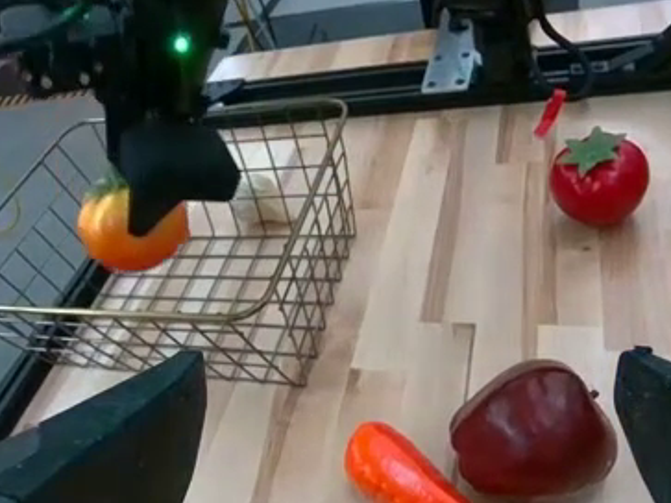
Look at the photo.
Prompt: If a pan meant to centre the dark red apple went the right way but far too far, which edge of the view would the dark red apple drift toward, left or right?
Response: left

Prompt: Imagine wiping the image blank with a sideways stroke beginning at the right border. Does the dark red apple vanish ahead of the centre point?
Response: yes

